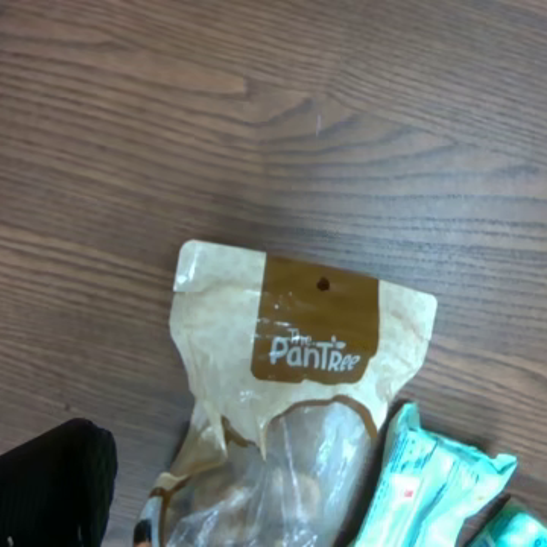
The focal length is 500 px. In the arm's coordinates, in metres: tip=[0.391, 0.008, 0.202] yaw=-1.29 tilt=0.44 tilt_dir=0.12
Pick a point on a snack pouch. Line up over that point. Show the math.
Snack pouch: at (301, 335)
Where the gripper would land: (317, 334)
Gap right in the image ~ -0.008 m
Gap up in the image ~ 0.000 m
Image right, in the arm's axes = (cos(yaw), sin(yaw)) = (cos(-1.29), sin(-1.29)) = (0.277, -0.961)
Image up, in the arm's axes = (-sin(yaw), cos(yaw)) = (0.961, 0.277)
Move = gap right * image right + gap up * image up = -0.008 * (0.277, -0.961) + 0.000 * (0.961, 0.277) = (-0.002, 0.008) m
Target = tip + move = (0.391, 0.008) + (-0.002, 0.008) = (0.389, 0.016) m
Distance to move = sqrt((-0.002)**2 + 0.008**2) = 0.008 m
Already lined up (within 0.02 m)? 0.008 < 0.02, so yes
